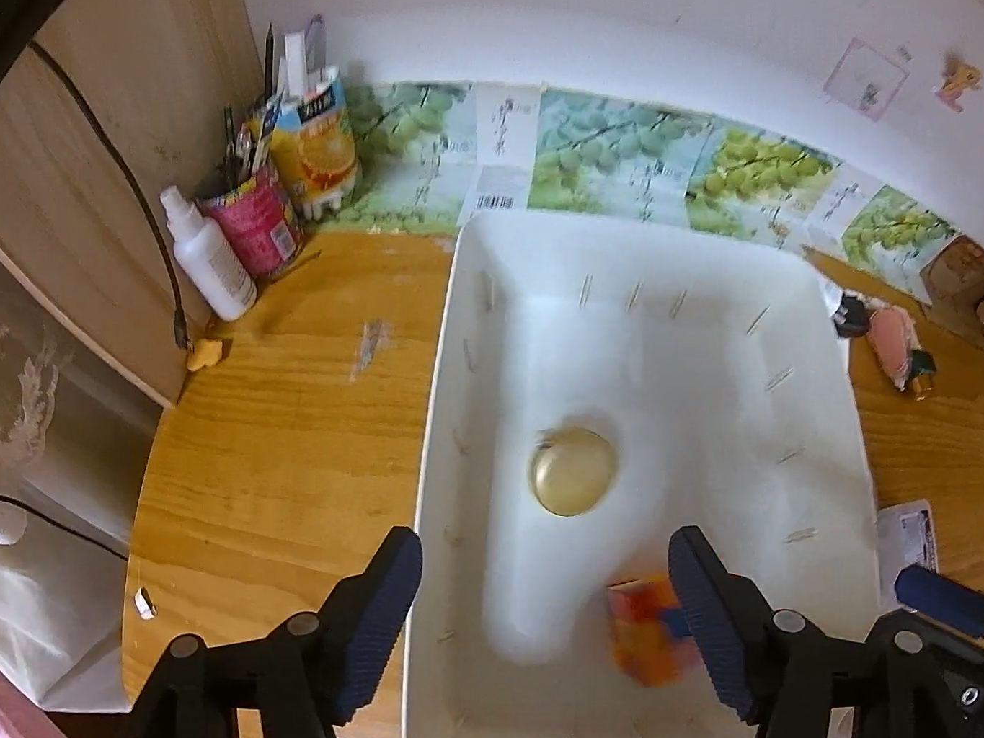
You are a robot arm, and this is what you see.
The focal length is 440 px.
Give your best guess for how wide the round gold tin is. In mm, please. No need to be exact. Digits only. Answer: 51
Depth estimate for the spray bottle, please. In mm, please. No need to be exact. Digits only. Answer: 251
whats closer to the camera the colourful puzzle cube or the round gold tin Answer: colourful puzzle cube
